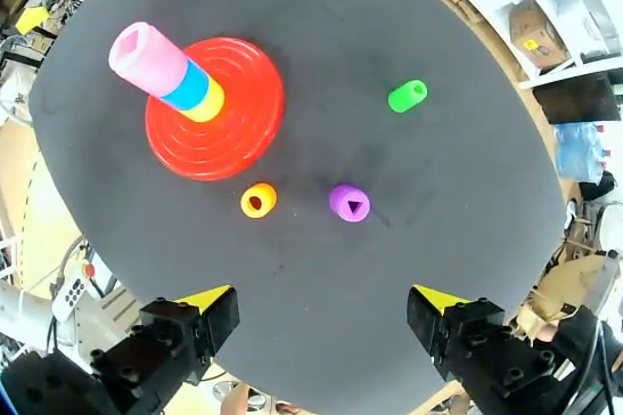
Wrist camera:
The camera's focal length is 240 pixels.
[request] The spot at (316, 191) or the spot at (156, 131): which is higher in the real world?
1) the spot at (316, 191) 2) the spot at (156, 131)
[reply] 2) the spot at (156, 131)
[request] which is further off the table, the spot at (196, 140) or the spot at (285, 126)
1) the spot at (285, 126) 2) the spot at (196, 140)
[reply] 2) the spot at (196, 140)
